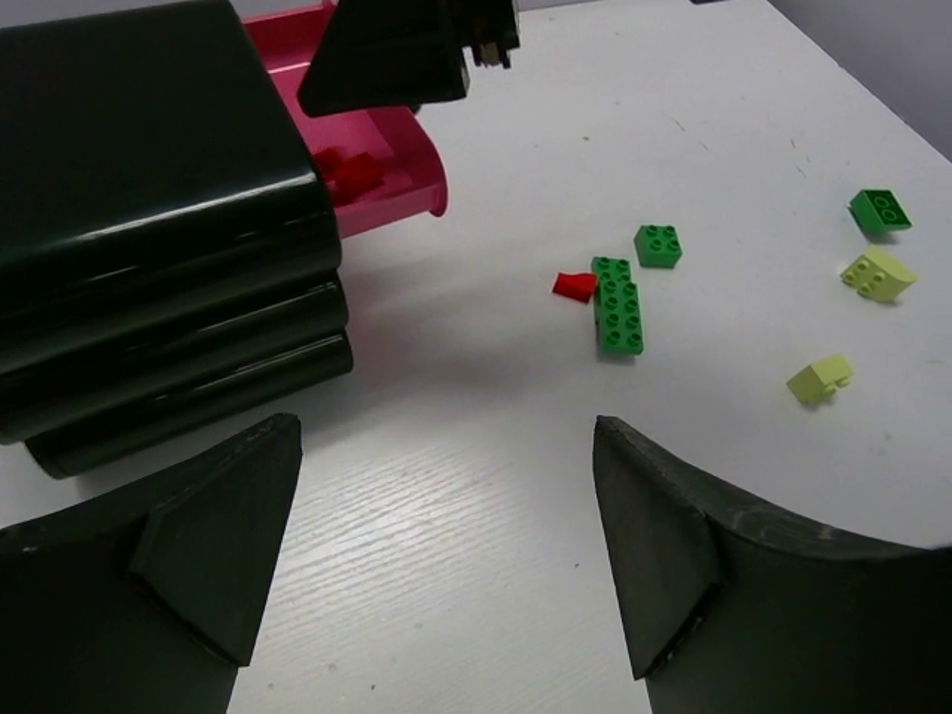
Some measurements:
From the gripper's fingertips, is the small red lego at pixel [576, 286] at most 0.44 m away in a straight line? Answer yes or no. Answer: yes
Given the location of the small green brick at pixel [656, 241], what camera-frame translation (left/right, up/down, forward/back) would bring the small red lego at pixel [576, 286] to it? Use metres. Answer: 0.074 to the right, 0.042 up, 0.025 forward
